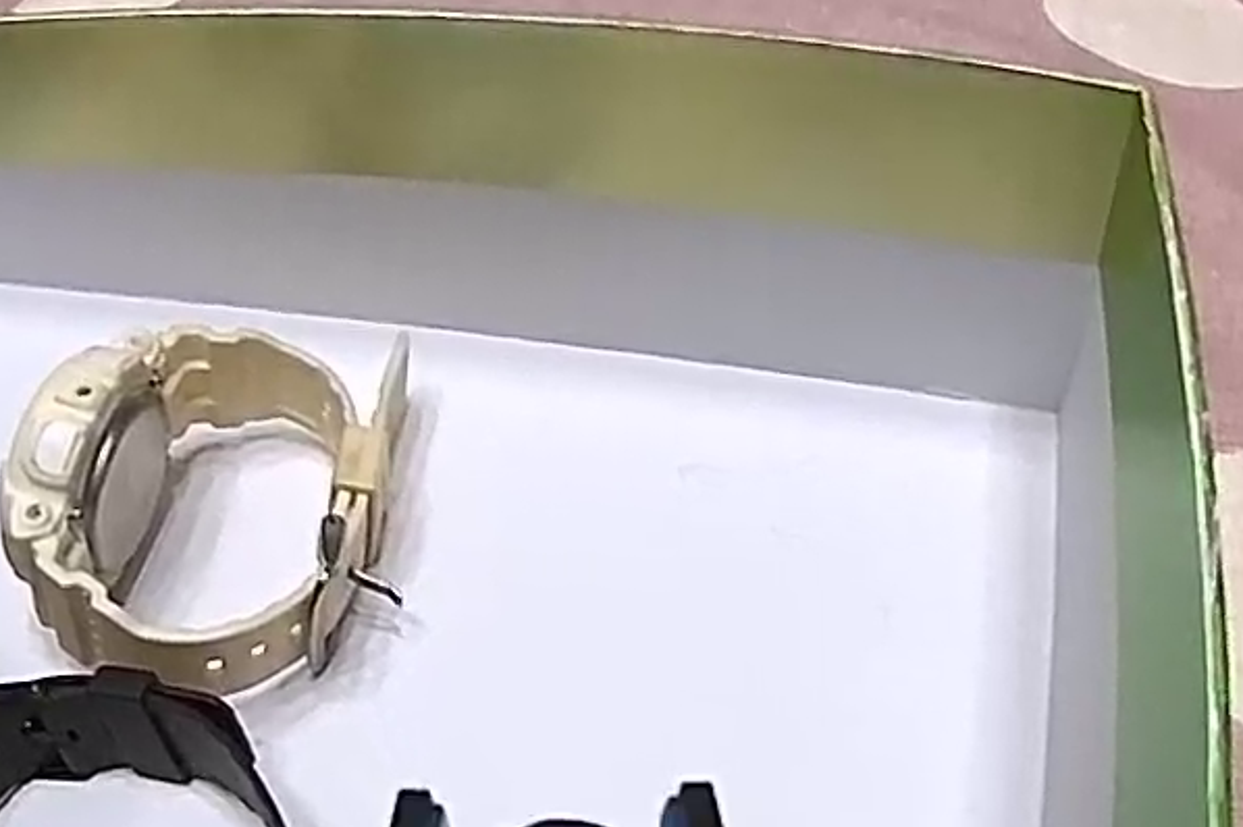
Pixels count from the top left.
> Find the depth of the cream watch located at 88,478. (Unit: cm)
19.4 centimeters.
> Give me the width of the cream watch located at 88,478, please. (Unit: cm)
6.2 centimeters.
> Is it the box located at 805,441 or the black watch located at 88,724 that's farther from the camera?
The box.
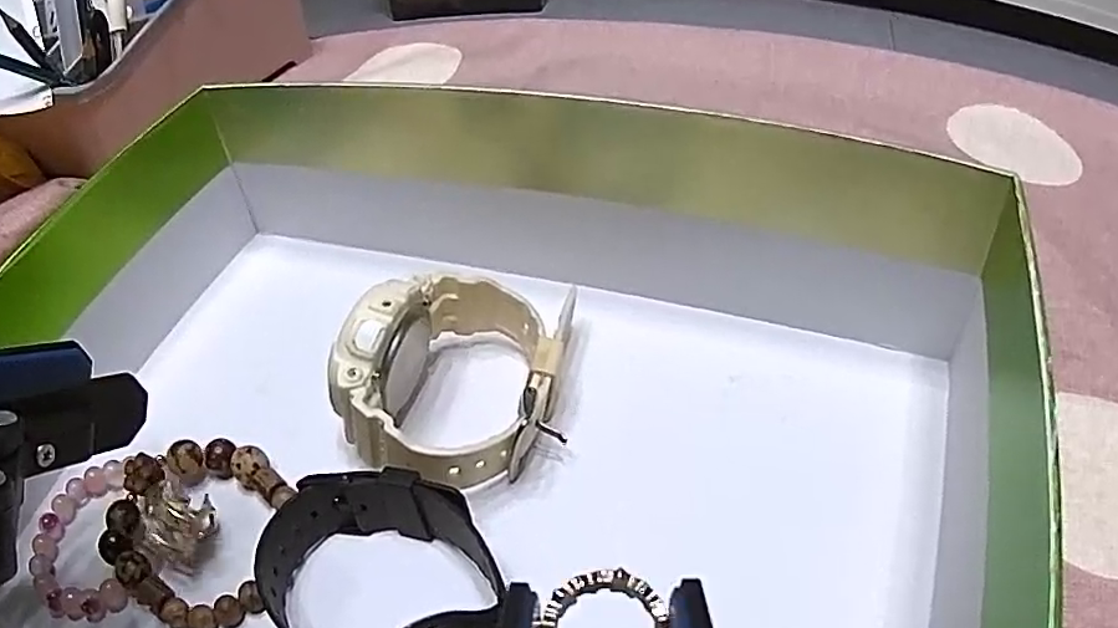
> Find the depth of the cream watch located at 396,318. (Unit: cm)
19.7 centimeters.
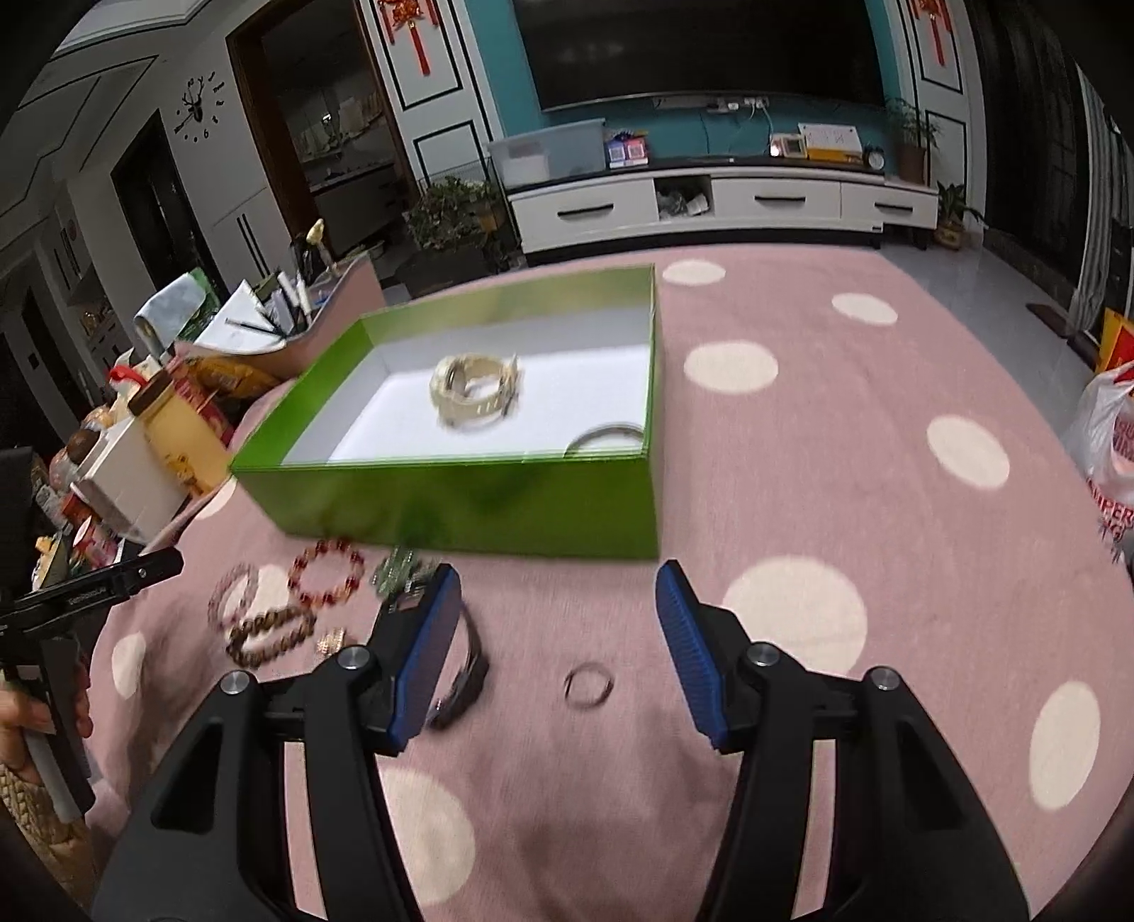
> Find the depth of the pink dotted cloth located at 864,488. (Unit: cm)
20.5 centimeters.
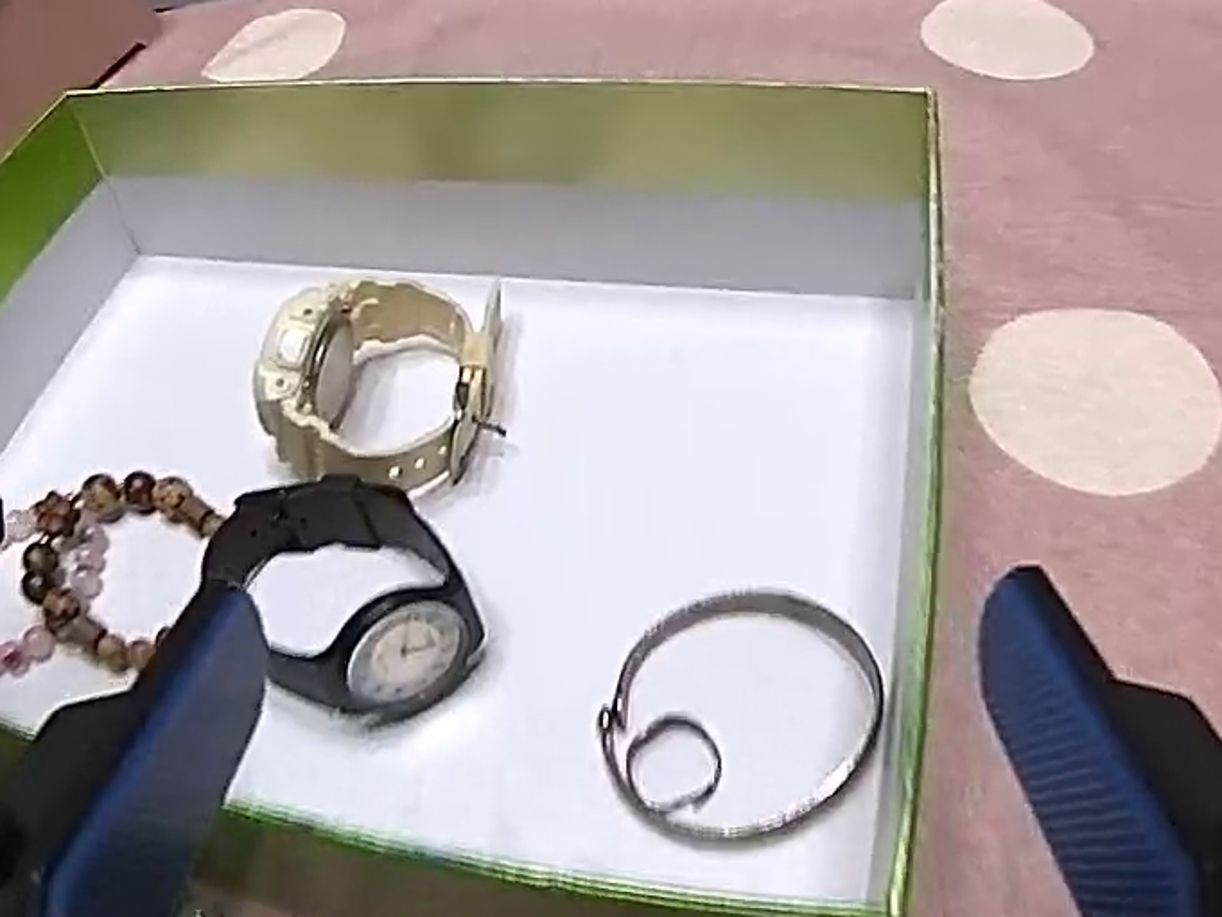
> Find the depth of the black watch located at 410,650. (Unit: cm)
22.7 centimeters.
